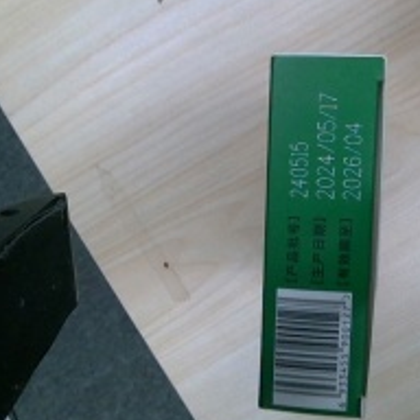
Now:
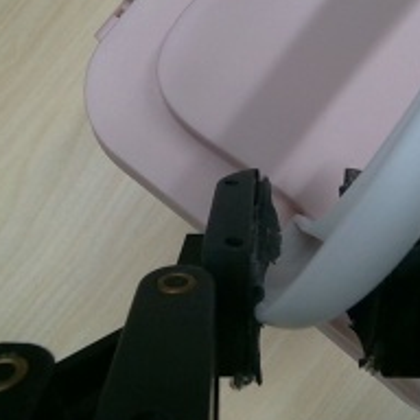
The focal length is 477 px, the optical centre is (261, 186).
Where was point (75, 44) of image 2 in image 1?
out of view
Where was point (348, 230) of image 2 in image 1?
out of view
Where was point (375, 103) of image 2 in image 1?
out of view
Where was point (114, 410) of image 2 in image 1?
on the gripper
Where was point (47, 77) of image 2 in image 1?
out of view
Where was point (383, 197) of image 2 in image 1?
out of view
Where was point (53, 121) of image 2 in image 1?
out of view
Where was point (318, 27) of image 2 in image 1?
out of view
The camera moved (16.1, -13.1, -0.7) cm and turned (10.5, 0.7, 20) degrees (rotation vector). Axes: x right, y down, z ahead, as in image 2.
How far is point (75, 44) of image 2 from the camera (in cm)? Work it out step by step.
In image 1: out of view, so can't triangulate
Estimated depth ~ 28.6 cm
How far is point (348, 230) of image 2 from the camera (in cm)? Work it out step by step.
In image 1: out of view, so can't triangulate
Estimated depth ~ 7.2 cm
